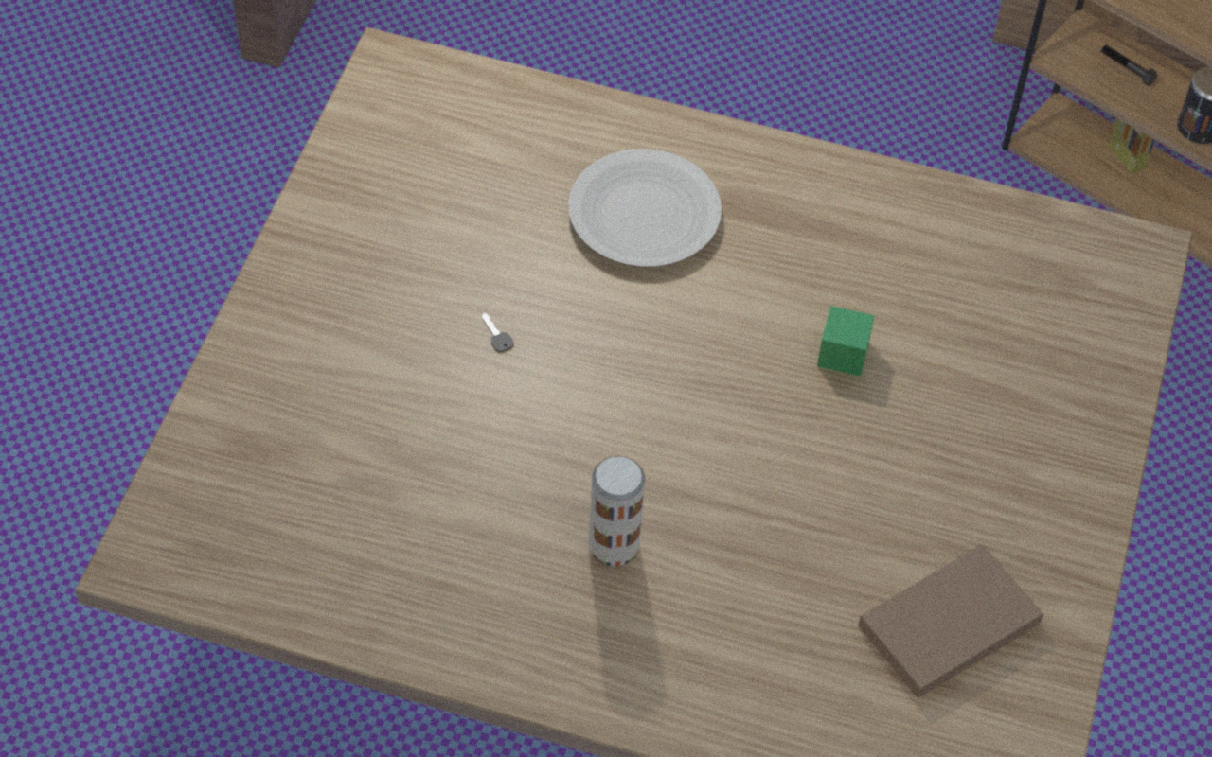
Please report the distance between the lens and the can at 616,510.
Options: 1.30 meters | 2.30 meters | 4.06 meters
2.30 meters
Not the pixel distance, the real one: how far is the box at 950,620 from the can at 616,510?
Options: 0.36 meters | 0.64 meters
0.36 meters
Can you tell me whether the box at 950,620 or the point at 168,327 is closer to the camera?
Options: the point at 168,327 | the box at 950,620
the box at 950,620
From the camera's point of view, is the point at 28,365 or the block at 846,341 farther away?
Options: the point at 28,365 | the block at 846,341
the point at 28,365
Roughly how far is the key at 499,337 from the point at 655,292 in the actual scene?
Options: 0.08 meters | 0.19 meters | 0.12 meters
0.19 meters
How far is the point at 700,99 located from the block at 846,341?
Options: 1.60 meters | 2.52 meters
1.60 meters
